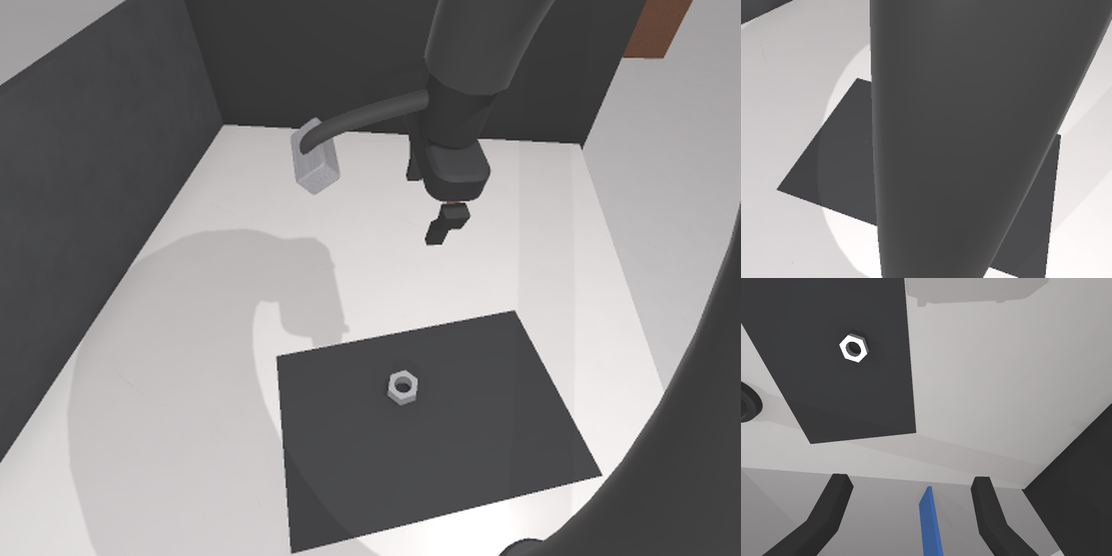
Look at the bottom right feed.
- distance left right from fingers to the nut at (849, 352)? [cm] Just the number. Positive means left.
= 12.8
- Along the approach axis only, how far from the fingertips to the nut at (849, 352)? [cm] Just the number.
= 23.9
